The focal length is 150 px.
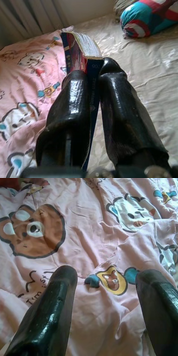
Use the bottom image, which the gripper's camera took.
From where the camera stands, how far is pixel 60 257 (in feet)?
1.246

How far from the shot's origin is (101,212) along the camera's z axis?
0.477m

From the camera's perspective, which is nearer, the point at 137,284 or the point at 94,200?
the point at 137,284

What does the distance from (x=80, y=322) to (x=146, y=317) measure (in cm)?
17.7

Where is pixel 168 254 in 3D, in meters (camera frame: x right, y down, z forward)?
(0.200, -0.032, 0.365)

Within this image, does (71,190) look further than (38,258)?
Yes

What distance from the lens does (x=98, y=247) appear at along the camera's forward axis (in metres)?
0.397

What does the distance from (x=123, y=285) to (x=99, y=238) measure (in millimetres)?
167

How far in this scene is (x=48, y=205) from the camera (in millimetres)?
465

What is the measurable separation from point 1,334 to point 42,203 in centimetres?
38.5

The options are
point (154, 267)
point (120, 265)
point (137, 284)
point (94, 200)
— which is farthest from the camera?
point (94, 200)

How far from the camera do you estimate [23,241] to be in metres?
0.394

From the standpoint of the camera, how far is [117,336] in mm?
242

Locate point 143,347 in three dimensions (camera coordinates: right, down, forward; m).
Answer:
(0.097, 0.144, 0.260)

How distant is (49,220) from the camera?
438 mm

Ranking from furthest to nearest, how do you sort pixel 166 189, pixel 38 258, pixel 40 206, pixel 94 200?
1. pixel 166 189
2. pixel 94 200
3. pixel 40 206
4. pixel 38 258

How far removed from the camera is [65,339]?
0.071 m

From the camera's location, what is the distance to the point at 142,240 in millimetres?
352

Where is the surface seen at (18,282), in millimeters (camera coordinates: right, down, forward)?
(-153, 33, 327)

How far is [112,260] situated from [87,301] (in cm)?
12.8

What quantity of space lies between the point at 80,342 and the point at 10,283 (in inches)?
7.54

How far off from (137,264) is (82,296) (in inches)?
5.86
